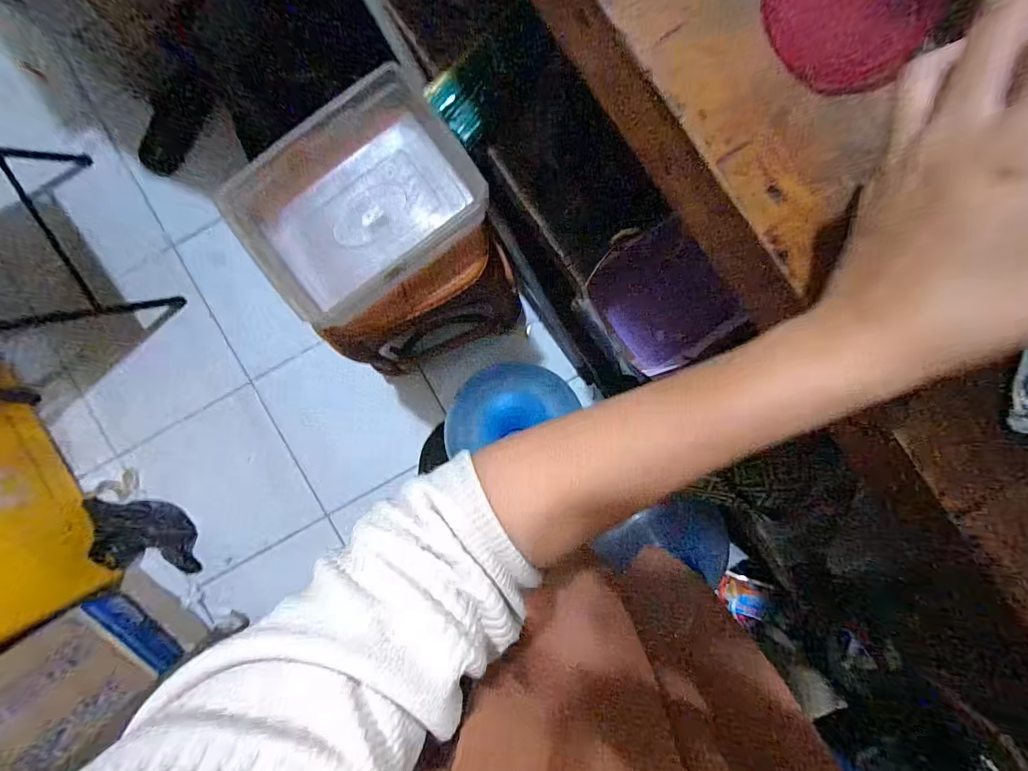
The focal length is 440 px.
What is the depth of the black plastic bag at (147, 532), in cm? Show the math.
Endpoints: (93, 532), (197, 538)
Real size ~ 27.2 cm
Apparent size = sqrt((197 - 93)**2 + (538 - 532)**2) = 104 px
Distance from the camera = focal length * real size / apparent size = 440 * 27.2 / 104 = 115.1 cm
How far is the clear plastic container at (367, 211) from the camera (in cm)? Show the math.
Endpoints: (262, 271), (451, 129)
Real size ~ 30.6 cm
Apparent size = sqrt((451 - 262)**2 + (271 - 129)**2) = 236 px
Distance from the camera = focal length * real size / apparent size = 440 * 30.6 / 236 = 57.1 cm
